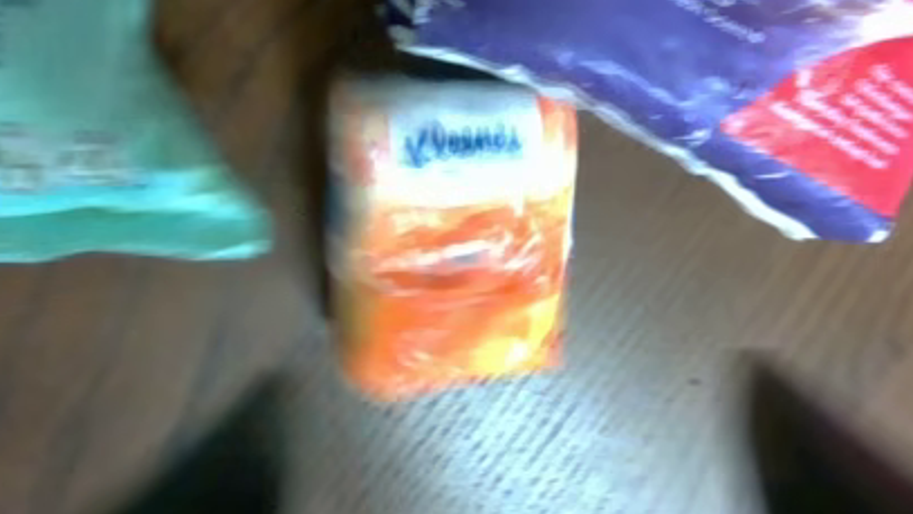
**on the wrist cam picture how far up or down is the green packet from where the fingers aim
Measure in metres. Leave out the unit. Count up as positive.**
0.014

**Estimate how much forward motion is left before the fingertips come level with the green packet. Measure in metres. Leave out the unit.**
0.055

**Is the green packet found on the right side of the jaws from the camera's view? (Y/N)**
N

